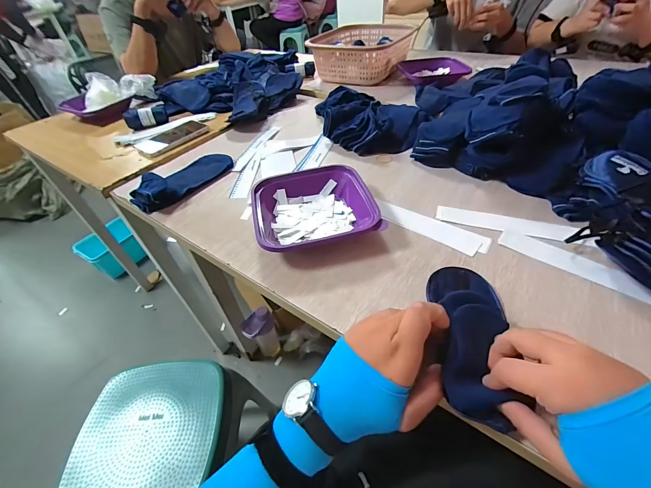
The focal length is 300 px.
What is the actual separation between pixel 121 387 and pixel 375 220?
622mm

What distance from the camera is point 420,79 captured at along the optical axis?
0.823 m

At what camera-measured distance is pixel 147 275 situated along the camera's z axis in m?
1.419

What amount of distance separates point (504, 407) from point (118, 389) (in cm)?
69.9

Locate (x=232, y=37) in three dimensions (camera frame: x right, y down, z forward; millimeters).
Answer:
(-406, -902, 1306)

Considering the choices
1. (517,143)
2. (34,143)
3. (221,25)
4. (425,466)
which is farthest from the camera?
(221,25)

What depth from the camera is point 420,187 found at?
1.749 ft

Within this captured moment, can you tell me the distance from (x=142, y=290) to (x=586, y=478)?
1575 mm

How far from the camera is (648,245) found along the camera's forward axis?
335 millimetres

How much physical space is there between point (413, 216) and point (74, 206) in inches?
46.94

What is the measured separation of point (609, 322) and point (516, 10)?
1.394m

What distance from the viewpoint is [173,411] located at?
59.6 cm

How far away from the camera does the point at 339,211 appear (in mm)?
494

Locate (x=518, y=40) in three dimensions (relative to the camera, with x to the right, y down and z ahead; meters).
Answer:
(0.744, -0.784, 1.153)

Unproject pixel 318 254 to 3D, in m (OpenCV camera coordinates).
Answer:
(-0.010, 0.015, 0.435)

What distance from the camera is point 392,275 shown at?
40.0 cm

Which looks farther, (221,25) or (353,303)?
(221,25)

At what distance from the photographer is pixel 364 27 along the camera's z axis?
1.105 m

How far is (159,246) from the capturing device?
763 mm

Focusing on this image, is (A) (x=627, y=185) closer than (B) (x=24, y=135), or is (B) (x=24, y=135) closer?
(A) (x=627, y=185)

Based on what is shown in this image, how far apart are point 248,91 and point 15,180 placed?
190.1 cm

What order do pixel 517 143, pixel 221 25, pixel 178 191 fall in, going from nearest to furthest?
pixel 517 143 < pixel 178 191 < pixel 221 25

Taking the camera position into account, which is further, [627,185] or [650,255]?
[627,185]
